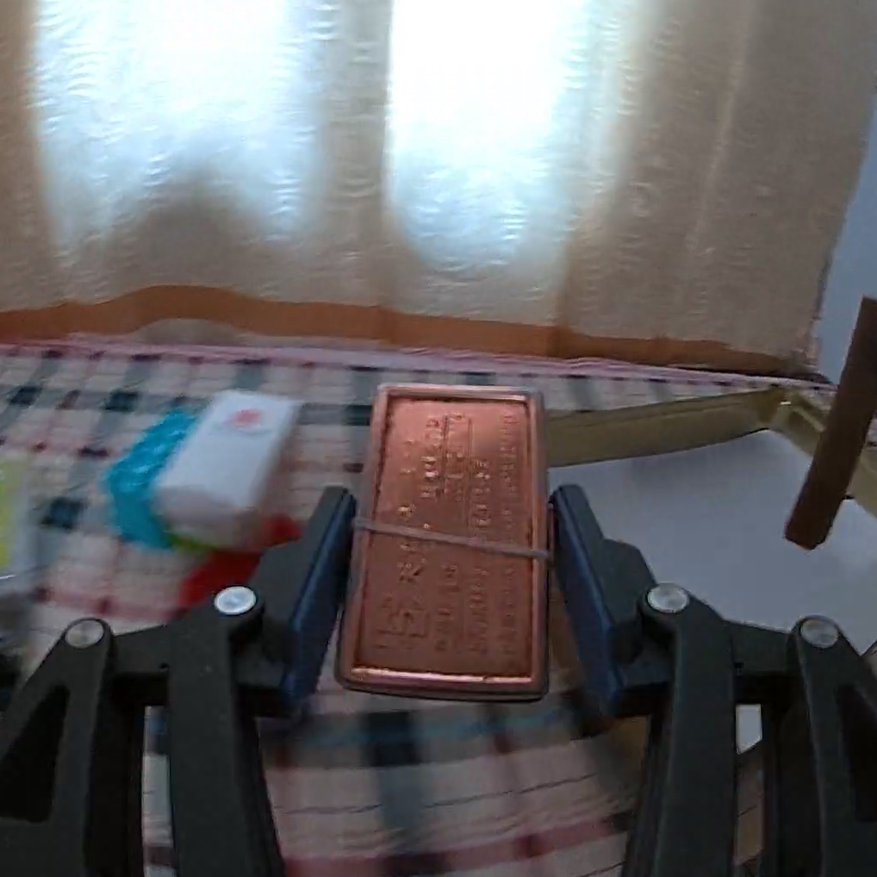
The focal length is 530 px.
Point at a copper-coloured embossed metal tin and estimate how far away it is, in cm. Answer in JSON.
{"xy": [435, 619], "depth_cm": 9.4}
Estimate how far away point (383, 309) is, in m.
0.41
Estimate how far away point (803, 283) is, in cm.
47.0
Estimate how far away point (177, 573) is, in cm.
20.8
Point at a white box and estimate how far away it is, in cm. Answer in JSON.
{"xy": [210, 487], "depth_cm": 18.9}
